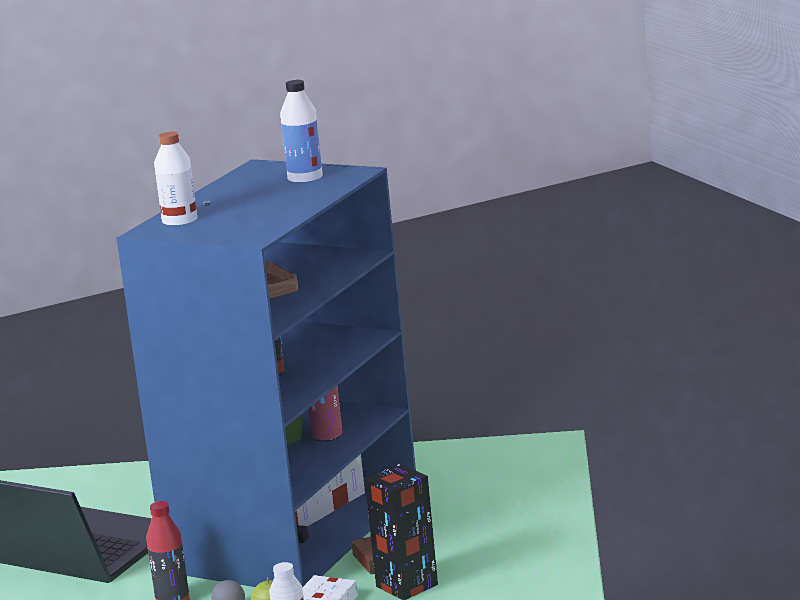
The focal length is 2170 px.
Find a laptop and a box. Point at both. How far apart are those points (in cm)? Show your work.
Laptop: at (65, 534), depth ~ 354.4 cm
Box: at (401, 531), depth ~ 339.5 cm
Difference across the image ~ 54.9 cm
Depth difference = 354.4 - 339.5 = 14.9 cm
Total distance = sqrt(difference across the image**2 + depth difference**2) = sqrt(54.9**2 + 14.9**2) = 56.9 cm
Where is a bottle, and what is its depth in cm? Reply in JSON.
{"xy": [285, 583], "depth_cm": 329.7}
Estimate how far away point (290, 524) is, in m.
3.441
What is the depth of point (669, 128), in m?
7.820
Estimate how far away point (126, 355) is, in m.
6.609
